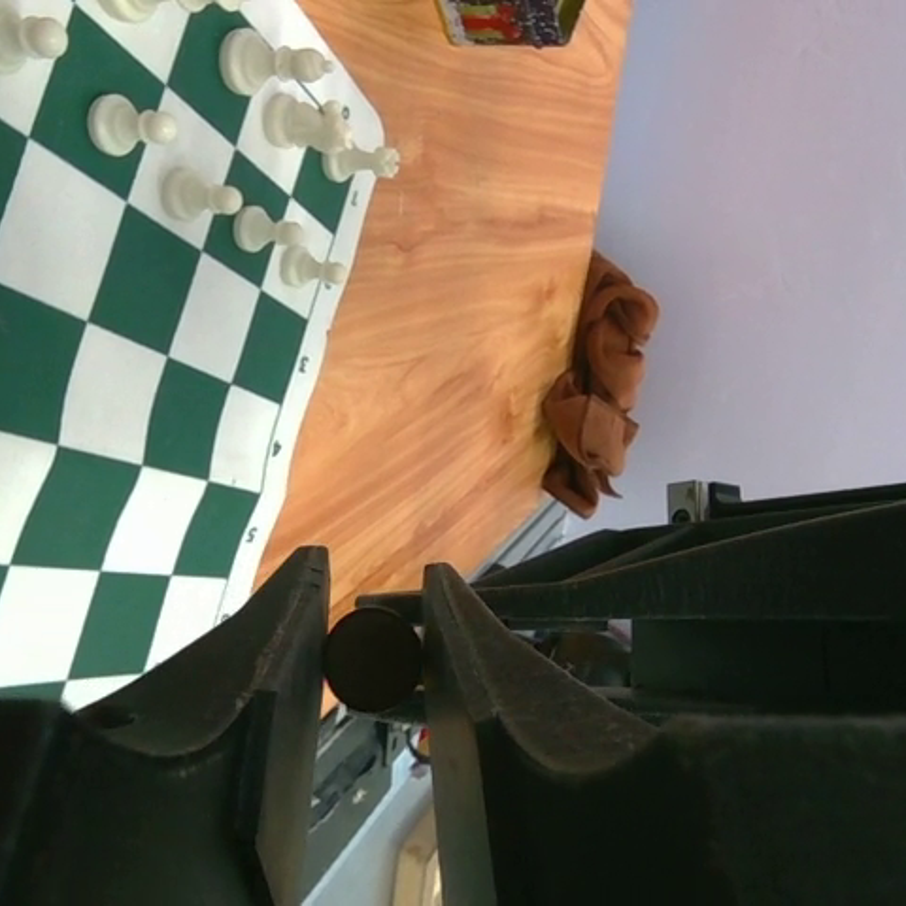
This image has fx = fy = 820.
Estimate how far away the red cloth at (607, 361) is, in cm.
70.6
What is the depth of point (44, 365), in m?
0.23
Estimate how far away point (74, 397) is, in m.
0.24
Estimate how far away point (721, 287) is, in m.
0.71
